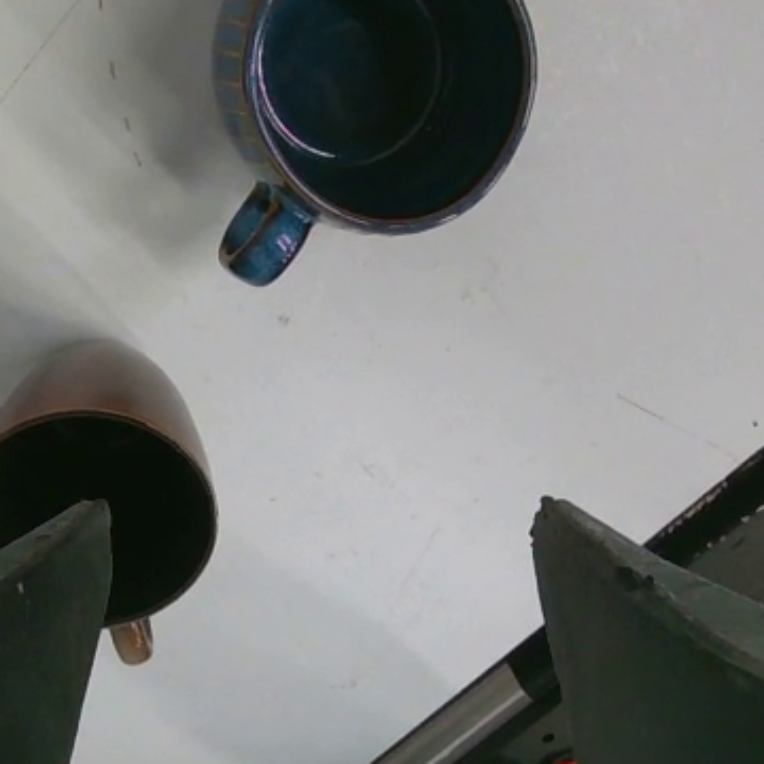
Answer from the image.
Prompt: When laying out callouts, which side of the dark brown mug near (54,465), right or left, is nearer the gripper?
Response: right

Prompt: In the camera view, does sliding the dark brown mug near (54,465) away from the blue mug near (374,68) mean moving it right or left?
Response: left

